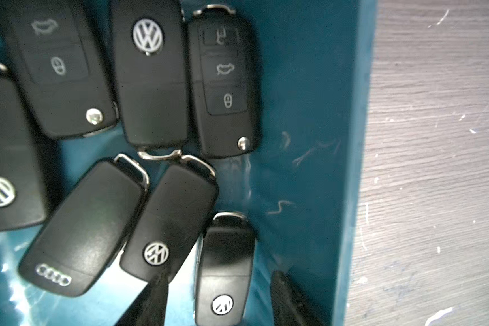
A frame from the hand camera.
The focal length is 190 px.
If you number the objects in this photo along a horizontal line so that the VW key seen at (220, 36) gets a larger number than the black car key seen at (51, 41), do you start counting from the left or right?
left
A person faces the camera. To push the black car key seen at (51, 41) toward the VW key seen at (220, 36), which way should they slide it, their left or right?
left
